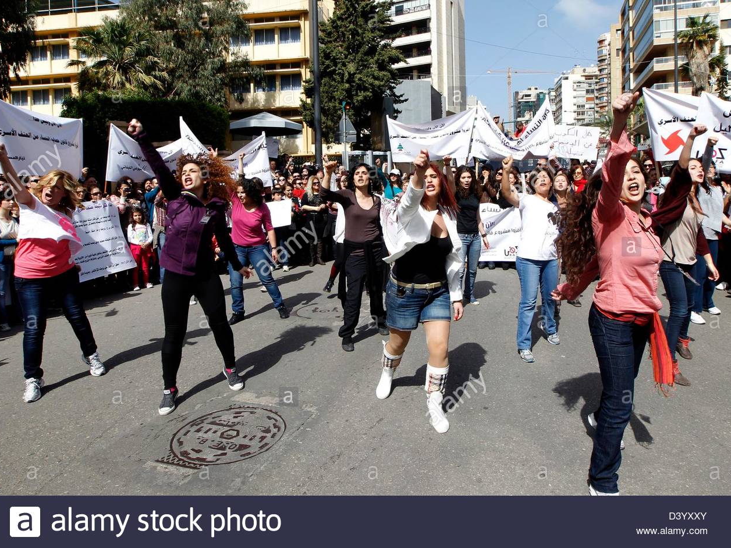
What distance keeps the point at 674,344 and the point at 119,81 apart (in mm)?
32596

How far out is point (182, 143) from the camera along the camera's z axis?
9549 millimetres

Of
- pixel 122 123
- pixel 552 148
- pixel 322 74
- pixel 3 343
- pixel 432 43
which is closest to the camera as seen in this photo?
pixel 3 343

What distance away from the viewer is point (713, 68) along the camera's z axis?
147 feet

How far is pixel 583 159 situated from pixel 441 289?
12.6 metres

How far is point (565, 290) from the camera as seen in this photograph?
375 centimetres

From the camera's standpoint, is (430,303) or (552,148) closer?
(430,303)

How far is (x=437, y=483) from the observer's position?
3.35 m

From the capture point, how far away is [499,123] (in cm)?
1505

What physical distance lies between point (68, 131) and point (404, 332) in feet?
18.6

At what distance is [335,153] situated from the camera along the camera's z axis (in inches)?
1978

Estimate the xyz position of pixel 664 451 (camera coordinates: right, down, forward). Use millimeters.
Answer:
(1943, 1152, 3752)

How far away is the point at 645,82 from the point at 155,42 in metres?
55.9

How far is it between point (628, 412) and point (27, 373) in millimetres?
4760

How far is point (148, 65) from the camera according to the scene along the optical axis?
33.7 m

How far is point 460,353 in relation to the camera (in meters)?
5.94

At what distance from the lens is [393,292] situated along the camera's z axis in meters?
4.38

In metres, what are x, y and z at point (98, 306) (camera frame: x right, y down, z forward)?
(-4.12, 0.50, 8.85)

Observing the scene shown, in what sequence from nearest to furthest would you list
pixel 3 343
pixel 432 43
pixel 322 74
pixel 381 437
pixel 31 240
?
pixel 381 437, pixel 31 240, pixel 3 343, pixel 322 74, pixel 432 43

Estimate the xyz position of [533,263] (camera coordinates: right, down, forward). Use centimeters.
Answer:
(171, -10, 585)

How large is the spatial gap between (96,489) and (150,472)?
1.04 ft

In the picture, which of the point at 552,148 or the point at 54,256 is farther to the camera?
the point at 552,148

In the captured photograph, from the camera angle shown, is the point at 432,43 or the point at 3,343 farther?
the point at 432,43
